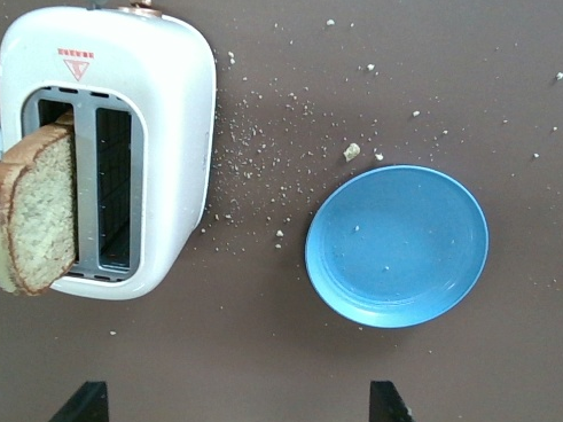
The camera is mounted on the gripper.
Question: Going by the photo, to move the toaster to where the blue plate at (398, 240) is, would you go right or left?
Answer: right

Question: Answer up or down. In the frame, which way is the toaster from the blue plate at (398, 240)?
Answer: up

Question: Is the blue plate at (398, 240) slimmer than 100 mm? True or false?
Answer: false

